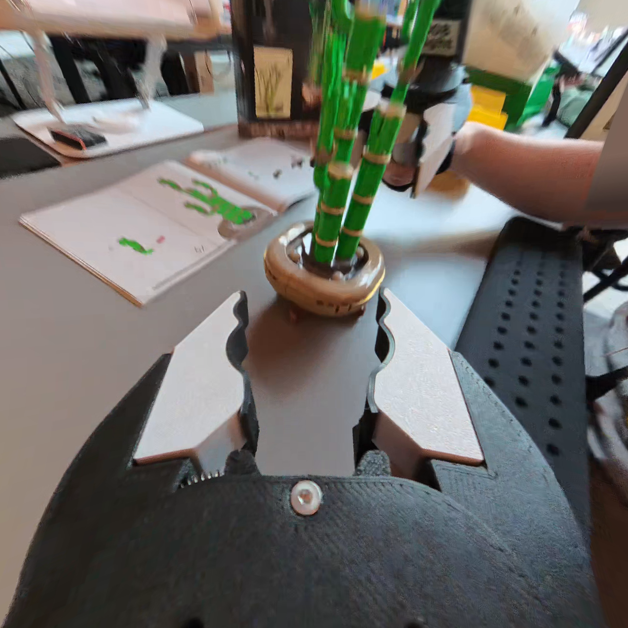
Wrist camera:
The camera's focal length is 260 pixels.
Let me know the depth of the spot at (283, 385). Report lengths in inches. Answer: 7.8 inches
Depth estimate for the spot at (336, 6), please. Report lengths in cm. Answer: 13.0 centimeters
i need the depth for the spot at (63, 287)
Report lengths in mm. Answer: 222 millimeters
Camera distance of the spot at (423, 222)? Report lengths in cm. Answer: 38.1 centimeters
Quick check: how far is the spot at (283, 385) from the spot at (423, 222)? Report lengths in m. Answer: 0.318 meters
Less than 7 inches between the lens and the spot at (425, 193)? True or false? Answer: false
